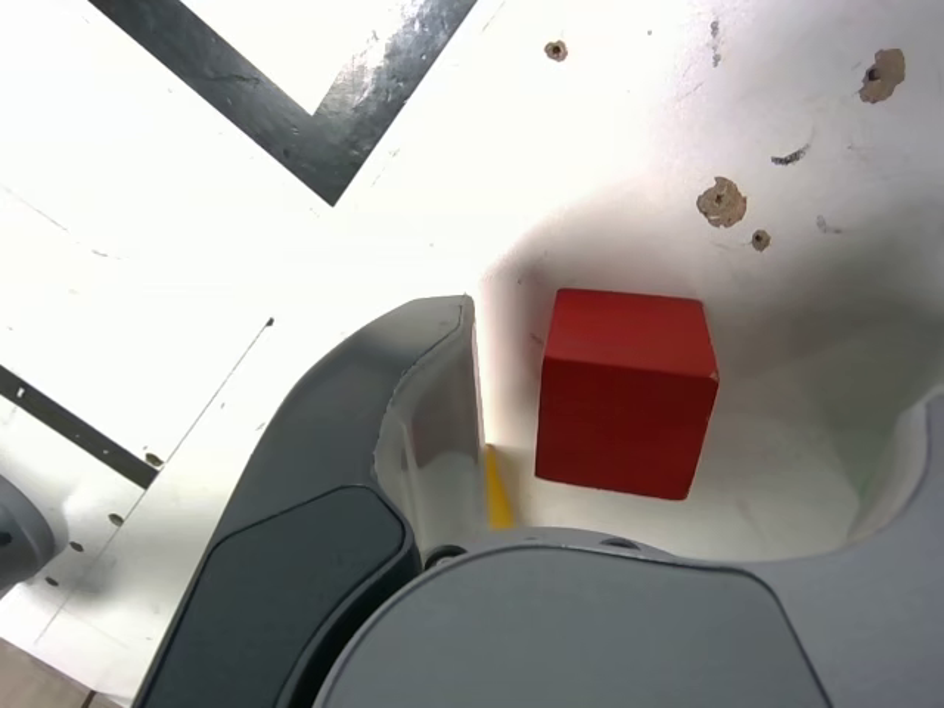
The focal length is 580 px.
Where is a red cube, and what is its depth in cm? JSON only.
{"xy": [626, 391], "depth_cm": 13.6}
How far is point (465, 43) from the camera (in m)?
0.14
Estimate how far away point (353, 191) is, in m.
0.17
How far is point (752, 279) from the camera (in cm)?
15.4
